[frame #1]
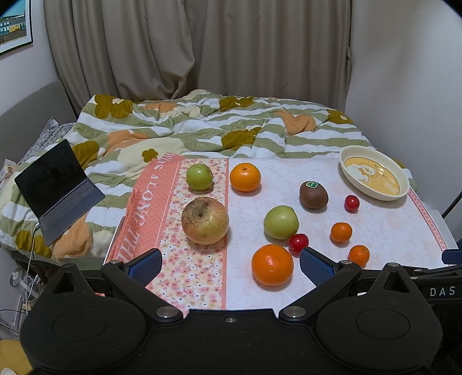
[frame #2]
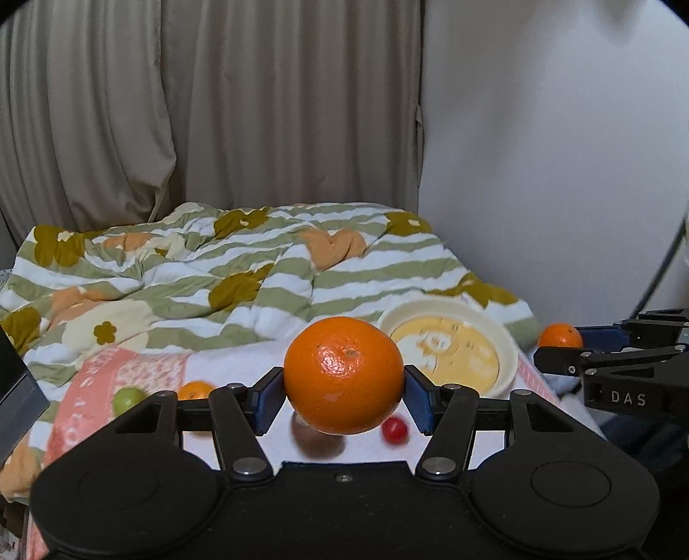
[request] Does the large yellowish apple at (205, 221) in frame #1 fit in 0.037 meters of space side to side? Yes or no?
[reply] no
